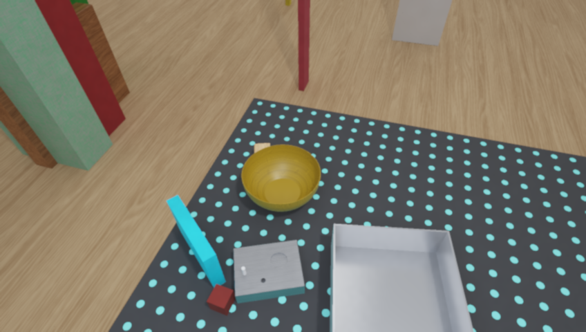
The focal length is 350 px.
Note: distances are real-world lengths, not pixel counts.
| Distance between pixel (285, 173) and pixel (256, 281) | 25.4 centimeters |
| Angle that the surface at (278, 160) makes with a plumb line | 33° |
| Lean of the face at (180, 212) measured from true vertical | 90° |
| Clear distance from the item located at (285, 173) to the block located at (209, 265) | 11.2 centimeters |
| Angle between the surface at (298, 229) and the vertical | 90° |
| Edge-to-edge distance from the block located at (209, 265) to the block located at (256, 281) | 1.9 centimeters |
